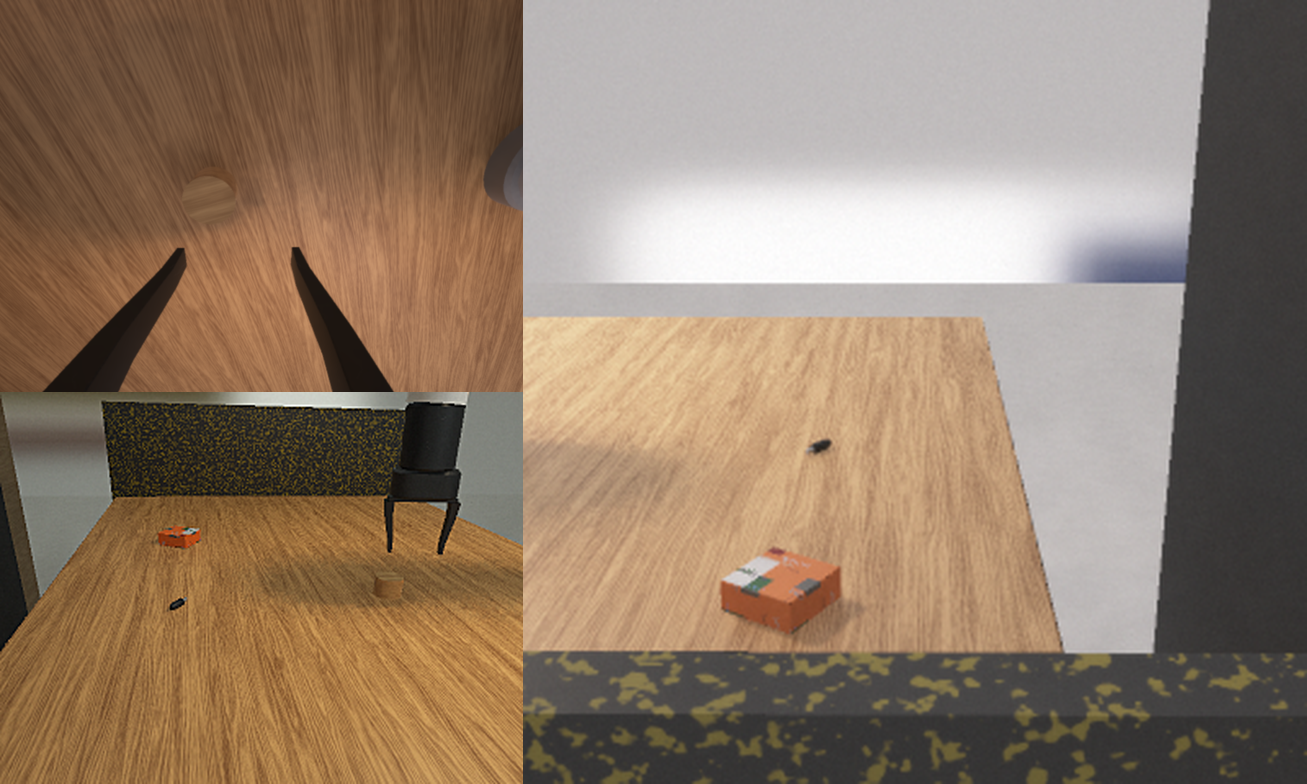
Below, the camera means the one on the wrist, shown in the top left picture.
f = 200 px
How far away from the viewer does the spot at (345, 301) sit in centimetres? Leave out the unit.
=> 25.2
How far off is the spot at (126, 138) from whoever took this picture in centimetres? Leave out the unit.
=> 16.4
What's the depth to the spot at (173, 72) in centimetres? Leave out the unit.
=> 14.8
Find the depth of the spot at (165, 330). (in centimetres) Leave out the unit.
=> 25.4
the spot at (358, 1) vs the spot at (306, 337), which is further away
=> spot at (306, 337)
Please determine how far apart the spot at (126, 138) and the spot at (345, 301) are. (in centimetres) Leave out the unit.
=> 29.6
